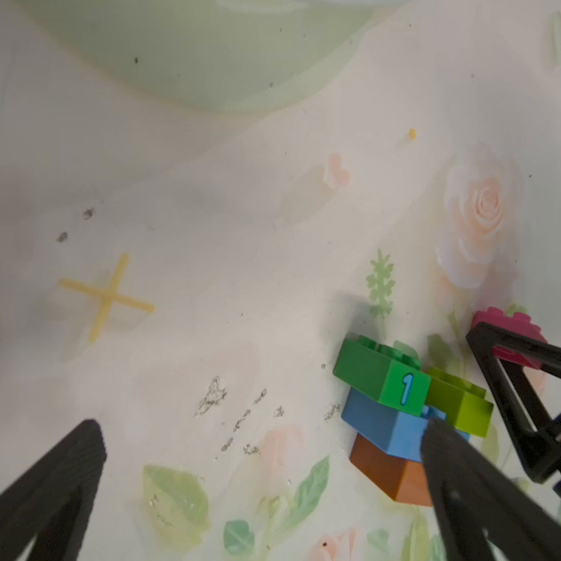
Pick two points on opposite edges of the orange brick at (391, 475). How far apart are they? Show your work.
Physical size ≈ 1.8 cm
Edge pixels: (383, 492), (400, 458)
Size in pixels = sqrt((400 - 383)^2 + (492 - 458)^2) = 38 px
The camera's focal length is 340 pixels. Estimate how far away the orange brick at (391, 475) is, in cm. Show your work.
Distance from the camera = focal length * physical size / size in pixels = 340 * 1.8 / 38 = 16.1 cm
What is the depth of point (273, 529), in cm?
16.9
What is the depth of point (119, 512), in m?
0.133
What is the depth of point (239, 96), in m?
0.147
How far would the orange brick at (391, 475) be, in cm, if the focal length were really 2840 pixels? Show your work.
Distance from the camera = focal length * physical size / size in pixels = 2840 * 1.8 / 38 = 134.5 cm
